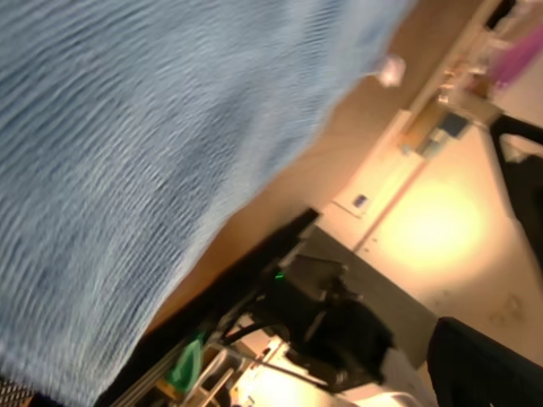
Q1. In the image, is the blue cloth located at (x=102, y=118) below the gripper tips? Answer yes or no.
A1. No.

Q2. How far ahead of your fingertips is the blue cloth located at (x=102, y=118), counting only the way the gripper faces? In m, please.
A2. Around 0.028 meters forward.

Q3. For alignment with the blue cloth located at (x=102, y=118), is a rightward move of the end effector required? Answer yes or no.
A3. no

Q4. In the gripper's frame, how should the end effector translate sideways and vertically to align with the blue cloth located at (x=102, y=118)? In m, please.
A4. You'd move 0.041 meters left and 0.050 meters up.

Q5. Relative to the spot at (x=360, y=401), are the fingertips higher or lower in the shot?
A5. The fingertips are higher in the shot.

